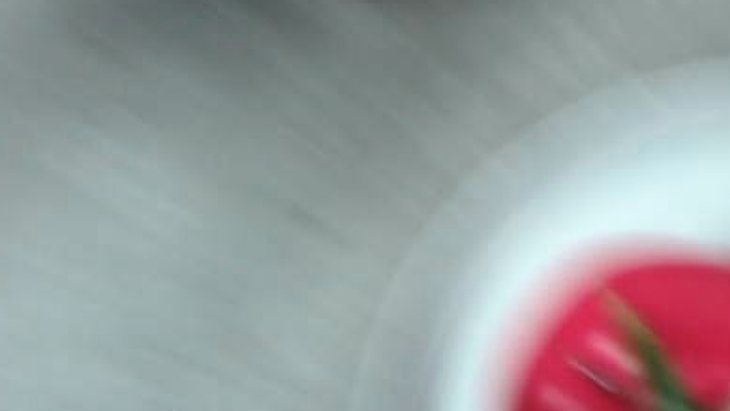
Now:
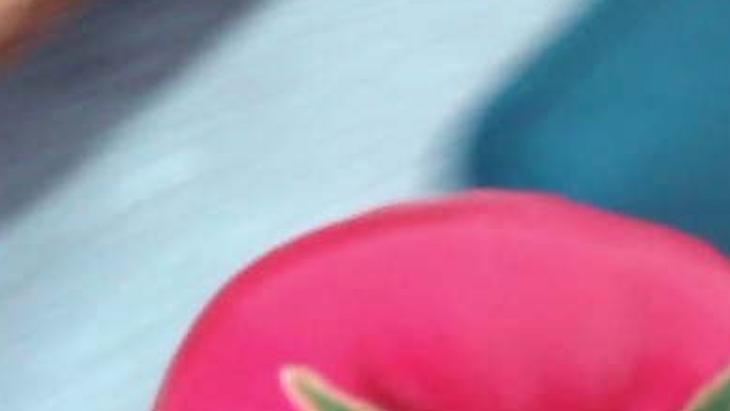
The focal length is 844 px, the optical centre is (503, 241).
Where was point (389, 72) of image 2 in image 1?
out of view
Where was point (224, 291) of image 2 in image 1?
moved
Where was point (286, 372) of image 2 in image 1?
moved
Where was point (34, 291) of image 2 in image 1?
out of view
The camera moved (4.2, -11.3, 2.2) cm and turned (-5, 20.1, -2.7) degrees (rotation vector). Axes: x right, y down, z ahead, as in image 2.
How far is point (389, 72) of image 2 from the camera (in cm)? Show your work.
Same point in image 1: out of view, so can't triangulate
Estimated depth: about 23.9 cm
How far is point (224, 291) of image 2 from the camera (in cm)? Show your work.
Same point in image 1: it moved, so can't triangulate
Estimated depth: about 9.1 cm
